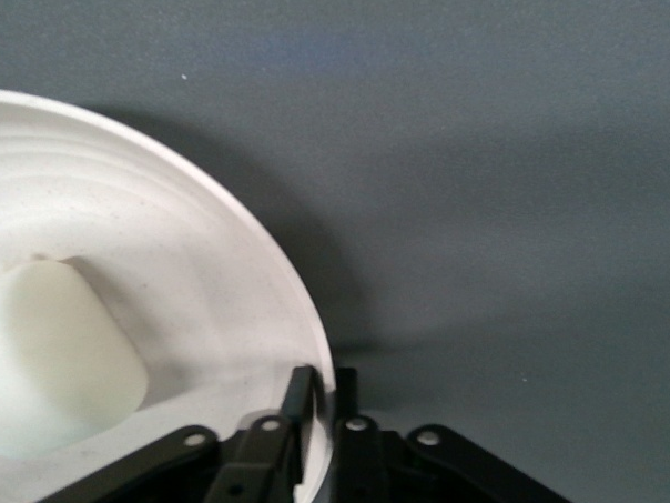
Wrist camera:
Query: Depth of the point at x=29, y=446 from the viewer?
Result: The point at x=29, y=446 sits about 156 mm away.
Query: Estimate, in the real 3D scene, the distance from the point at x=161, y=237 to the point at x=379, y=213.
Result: I'd say 77 mm.
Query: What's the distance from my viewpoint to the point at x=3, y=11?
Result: About 131 mm.
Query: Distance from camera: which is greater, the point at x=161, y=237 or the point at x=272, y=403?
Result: the point at x=272, y=403
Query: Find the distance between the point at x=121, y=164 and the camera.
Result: Somewhere near 139 mm.
